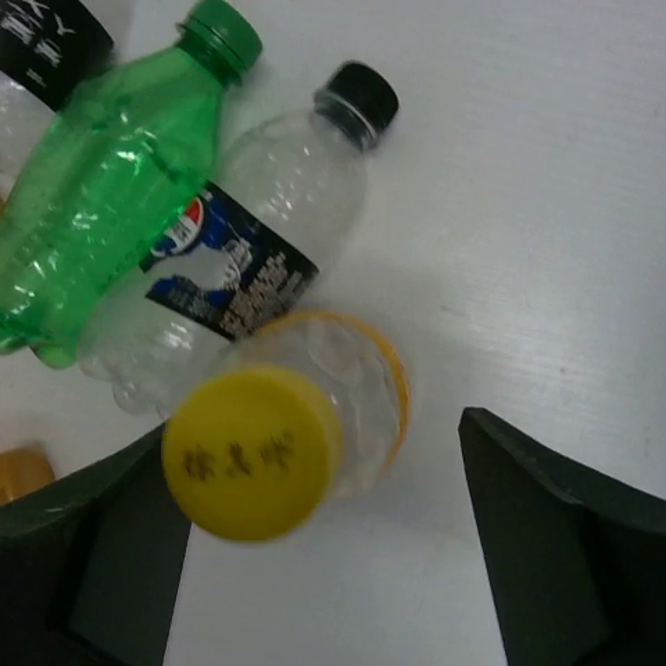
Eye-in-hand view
The straight-line distance between the gripper tips and the black label at pixel (226, 271) is 3 in.
The green bottle is positioned to the gripper's left.
The remaining forward travel before the fingers are even with the green bottle is 4 in.
